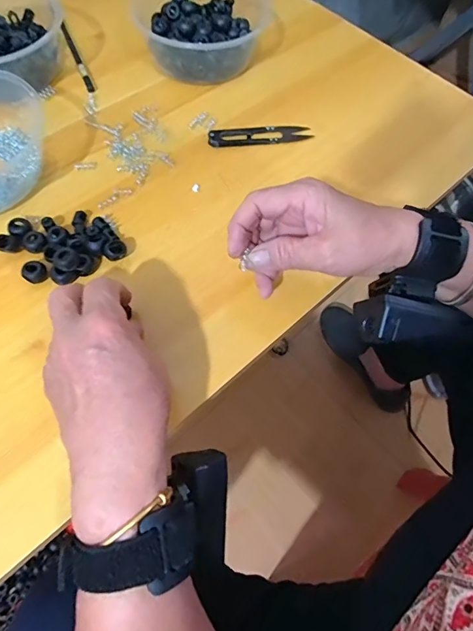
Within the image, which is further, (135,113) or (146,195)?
(135,113)

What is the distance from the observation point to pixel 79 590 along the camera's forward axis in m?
0.20

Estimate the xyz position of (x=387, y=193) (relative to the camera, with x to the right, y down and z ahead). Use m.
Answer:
(0.142, -0.115, 0.376)

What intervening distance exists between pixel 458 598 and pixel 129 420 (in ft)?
0.55

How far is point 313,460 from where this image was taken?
72.6 cm

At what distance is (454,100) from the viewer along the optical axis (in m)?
0.42

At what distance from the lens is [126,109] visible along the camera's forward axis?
396mm

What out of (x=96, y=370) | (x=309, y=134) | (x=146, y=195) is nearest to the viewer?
(x=96, y=370)

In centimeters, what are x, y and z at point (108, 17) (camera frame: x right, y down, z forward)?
(-14.8, -34.4, 45.6)

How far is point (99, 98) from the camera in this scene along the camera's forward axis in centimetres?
40.3

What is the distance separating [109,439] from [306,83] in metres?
0.40

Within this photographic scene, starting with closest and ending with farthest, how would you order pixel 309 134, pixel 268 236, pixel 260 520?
pixel 268 236 < pixel 309 134 < pixel 260 520

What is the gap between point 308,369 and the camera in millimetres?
801

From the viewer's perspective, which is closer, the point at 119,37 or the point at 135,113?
the point at 135,113

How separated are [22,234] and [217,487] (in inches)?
9.37

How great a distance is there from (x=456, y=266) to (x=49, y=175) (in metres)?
0.34

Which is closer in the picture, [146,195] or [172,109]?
[146,195]

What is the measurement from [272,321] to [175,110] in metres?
0.35

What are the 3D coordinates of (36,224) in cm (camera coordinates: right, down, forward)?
(-16.4, -7.5, 33.3)

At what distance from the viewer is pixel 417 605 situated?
0.21 m

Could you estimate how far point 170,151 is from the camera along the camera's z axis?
1.241 feet

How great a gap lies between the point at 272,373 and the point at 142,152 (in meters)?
0.52

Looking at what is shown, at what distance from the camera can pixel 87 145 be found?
0.38m
